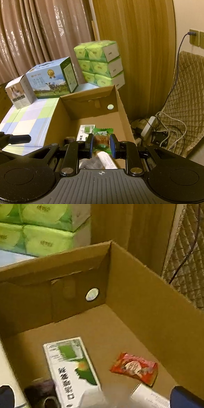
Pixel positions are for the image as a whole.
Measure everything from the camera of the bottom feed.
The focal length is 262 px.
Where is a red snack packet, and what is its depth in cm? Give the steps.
Location: (134, 367)
Edges: (116, 360), (156, 376)
Size in pixels = sqrt((156 - 116)^2 + (376 - 360)^2) = 43 px
Actual size: about 6.5 cm
Depth = focal length * actual size / size in pixels = 262 * 6.5 / 43 = 39.6 cm
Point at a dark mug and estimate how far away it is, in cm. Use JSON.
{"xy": [44, 400], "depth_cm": 28.1}
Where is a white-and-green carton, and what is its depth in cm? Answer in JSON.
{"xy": [72, 372], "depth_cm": 34.0}
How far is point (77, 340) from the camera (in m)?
0.381
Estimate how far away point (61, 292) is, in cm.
41.3
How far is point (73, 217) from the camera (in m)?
0.503
